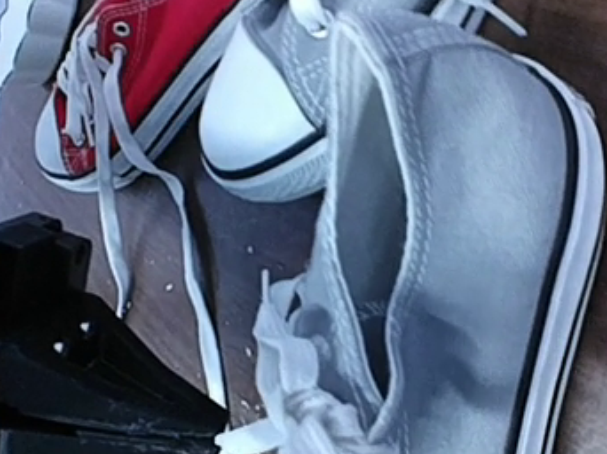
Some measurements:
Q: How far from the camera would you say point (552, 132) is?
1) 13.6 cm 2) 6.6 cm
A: 1
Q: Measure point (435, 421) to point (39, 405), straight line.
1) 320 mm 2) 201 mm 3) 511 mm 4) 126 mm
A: 4
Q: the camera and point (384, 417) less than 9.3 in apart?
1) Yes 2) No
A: 1
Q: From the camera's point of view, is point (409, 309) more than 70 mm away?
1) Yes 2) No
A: 1
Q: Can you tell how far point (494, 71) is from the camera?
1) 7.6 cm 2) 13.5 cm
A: 2
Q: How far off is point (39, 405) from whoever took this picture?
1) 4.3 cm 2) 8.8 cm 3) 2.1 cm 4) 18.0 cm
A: 4
